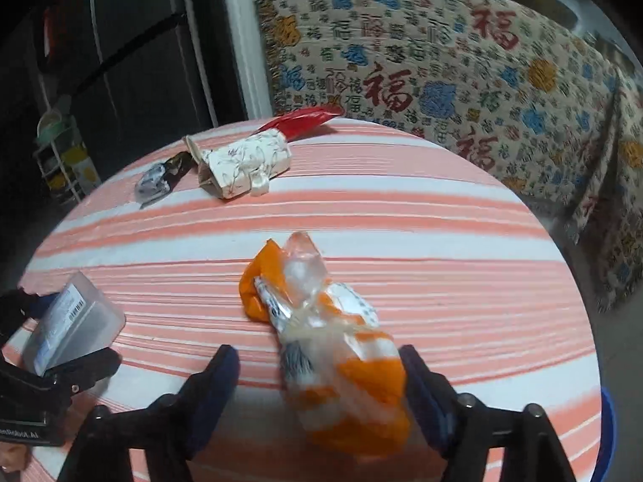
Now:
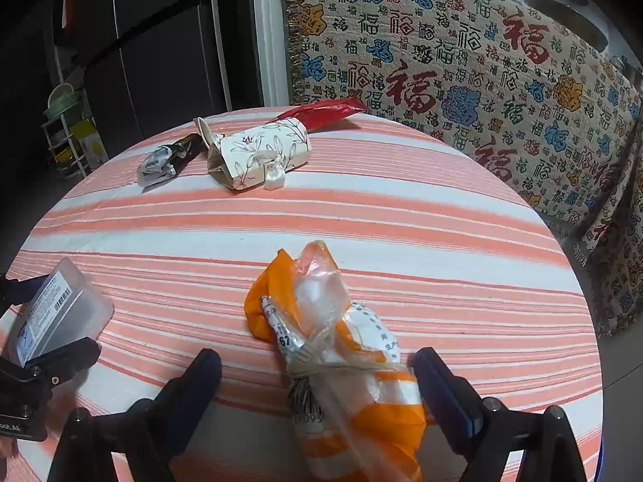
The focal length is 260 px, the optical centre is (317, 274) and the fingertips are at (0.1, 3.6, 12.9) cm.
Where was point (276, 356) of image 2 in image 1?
[273, 336]
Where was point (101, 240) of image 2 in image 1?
[106, 255]
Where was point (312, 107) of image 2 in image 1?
[290, 117]
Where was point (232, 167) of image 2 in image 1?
[221, 178]
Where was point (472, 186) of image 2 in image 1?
[446, 174]
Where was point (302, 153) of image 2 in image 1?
[284, 160]
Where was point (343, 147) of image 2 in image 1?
[323, 151]
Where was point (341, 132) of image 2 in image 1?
[320, 137]
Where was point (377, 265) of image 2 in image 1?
[356, 252]
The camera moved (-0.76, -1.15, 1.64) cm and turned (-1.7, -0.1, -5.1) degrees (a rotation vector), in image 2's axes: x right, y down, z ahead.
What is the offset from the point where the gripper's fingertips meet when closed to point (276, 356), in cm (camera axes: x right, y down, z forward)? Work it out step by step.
Same point in image 1: (273, 336)
Lens distortion: too large to triangulate
Depth by eye: about 11.4 cm
Right of the camera: about -1.9 cm
Down from the camera: about 3.8 cm
Offset = (right, down, depth) - fingertips = (-1.9, 3.8, 11.4) - (0.1, 3.6, 12.9) = (-2.0, 0.2, -1.5) cm
Would the fingertips close on that exact spot? yes
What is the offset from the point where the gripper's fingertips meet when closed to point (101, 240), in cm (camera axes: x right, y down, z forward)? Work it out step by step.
Same point in image 1: (106, 255)
Lens distortion: too large to triangulate
Depth by eye: about 16.2 cm
Right of the camera: about -18.3 cm
Down from the camera: about -2.9 cm
Offset = (right, down, depth) - fingertips = (-18.3, -2.9, 16.2) - (0.1, 3.6, 12.9) = (-18.4, -6.5, 3.3) cm
Would the fingertips close on that exact spot? no
